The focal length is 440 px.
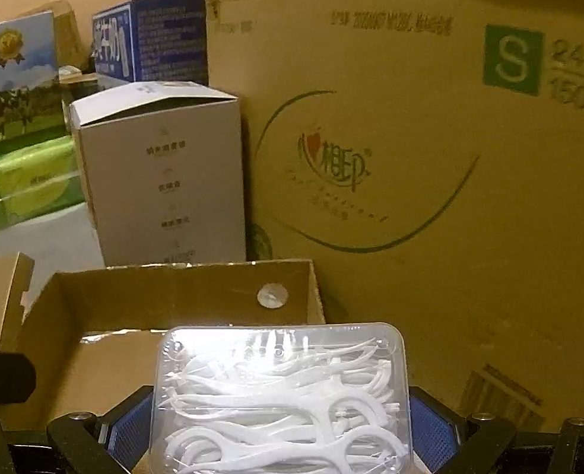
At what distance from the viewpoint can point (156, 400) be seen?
0.11m

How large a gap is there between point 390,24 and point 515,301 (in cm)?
15.5

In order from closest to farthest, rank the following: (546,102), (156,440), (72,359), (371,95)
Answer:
(156,440) < (546,102) < (371,95) < (72,359)

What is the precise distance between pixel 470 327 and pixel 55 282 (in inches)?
11.98

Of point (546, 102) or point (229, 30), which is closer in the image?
point (546, 102)

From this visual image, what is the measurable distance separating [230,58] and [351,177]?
17.1 cm

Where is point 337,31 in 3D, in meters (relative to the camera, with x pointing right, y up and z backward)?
(0.028, 0.124, -0.245)

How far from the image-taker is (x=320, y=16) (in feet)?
0.83

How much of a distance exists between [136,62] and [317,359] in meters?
0.40

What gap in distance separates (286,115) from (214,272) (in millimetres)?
130

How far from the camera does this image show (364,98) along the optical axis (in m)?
0.24

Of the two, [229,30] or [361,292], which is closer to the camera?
[361,292]

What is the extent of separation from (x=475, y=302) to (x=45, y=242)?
0.51 metres

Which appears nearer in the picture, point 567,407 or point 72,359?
point 567,407

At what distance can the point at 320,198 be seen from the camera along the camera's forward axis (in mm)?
309

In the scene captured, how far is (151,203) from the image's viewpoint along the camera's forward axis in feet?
1.15

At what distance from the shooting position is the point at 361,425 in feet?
0.36

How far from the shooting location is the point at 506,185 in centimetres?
18.7

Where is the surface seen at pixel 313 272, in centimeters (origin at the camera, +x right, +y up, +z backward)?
(1.6, -2.6, -32.9)

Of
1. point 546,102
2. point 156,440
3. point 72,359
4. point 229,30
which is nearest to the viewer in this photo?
point 156,440

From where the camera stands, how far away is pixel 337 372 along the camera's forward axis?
4.74 inches

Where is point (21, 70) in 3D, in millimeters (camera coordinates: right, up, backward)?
(-387, 255, -529)

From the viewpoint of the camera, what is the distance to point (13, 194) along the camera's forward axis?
1.774 feet
